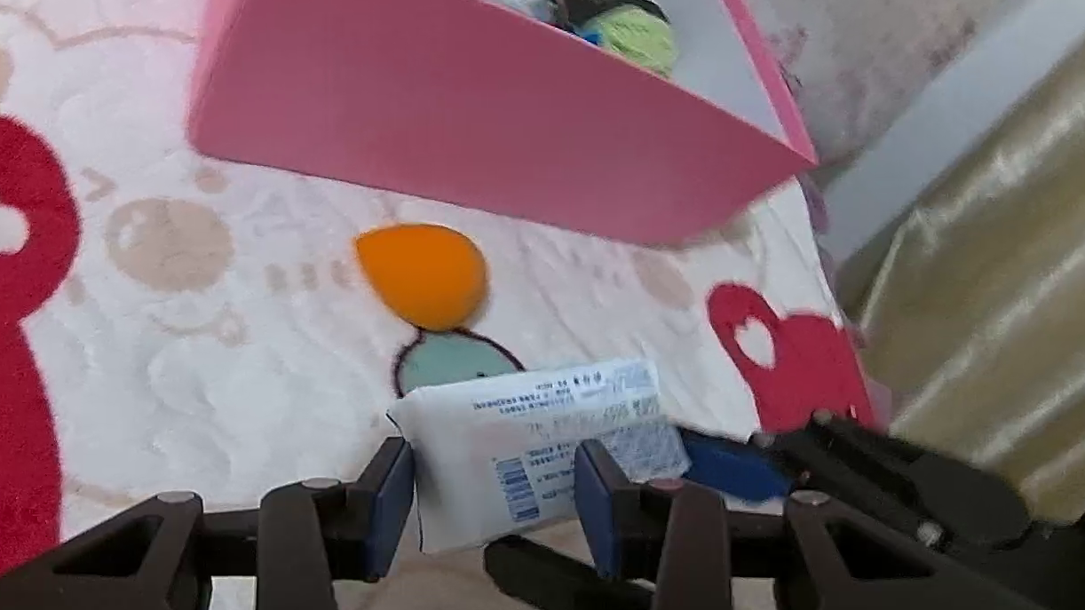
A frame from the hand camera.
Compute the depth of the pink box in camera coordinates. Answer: 204 mm.
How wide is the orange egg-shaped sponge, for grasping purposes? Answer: 45 mm.
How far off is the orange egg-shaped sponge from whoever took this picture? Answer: 248 mm.
